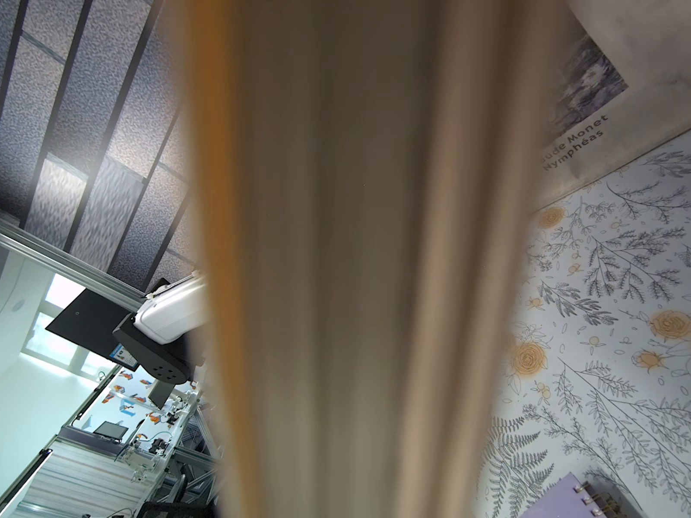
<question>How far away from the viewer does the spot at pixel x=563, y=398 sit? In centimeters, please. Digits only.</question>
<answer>31.2</answer>
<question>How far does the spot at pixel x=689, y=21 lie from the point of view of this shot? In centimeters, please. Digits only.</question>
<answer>30.6</answer>
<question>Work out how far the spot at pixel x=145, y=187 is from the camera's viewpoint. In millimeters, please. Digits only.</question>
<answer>653</answer>
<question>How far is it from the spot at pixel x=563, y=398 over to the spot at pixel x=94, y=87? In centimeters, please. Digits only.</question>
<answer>88.8</answer>
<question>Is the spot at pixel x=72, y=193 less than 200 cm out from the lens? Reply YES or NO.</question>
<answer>YES</answer>
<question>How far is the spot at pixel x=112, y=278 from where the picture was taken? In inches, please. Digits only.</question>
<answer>29.0</answer>
